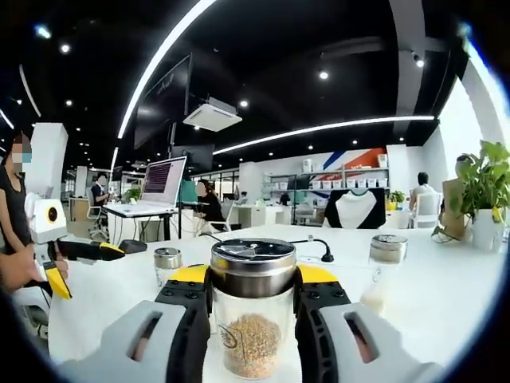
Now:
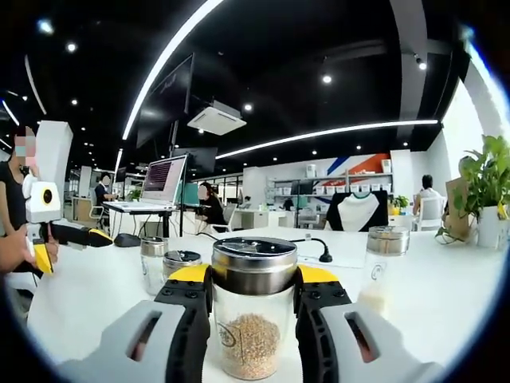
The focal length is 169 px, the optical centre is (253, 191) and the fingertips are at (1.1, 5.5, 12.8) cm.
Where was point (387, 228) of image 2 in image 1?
[388, 238]
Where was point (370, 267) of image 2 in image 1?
[372, 271]
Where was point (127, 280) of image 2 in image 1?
[132, 284]
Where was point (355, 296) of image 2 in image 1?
[356, 295]
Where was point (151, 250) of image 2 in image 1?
[164, 263]
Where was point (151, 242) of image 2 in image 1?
[164, 255]
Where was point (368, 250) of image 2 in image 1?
[370, 258]
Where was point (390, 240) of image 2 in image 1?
[390, 251]
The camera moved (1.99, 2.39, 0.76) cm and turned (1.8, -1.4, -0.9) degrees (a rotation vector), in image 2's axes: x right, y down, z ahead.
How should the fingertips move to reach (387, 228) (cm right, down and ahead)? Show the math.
Match in image 1: (388, 238)
Lens distortion: too large to triangulate
Depth: about 14.2 cm
Right of the camera: about 15.1 cm
Down from the camera: about 4.2 cm
From the fingertips = (right, down, depth) - fingertips = (15.1, 4.2, 14.2) - (1.1, 5.5, 12.8) = (14.0, -1.3, 1.4) cm
Between the fingers? no
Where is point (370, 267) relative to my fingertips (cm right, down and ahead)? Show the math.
Match in image 1: (372, 271)
Lens distortion: too large to triangulate
Depth: about 13.4 cm
Right of the camera: about 12.5 cm
Down from the camera: about 8.1 cm
From the fingertips = (right, down, depth) - fingertips = (12.5, 8.1, 13.4) - (1.1, 5.5, 12.8) = (11.4, 2.6, 0.6) cm
Between the fingers? no
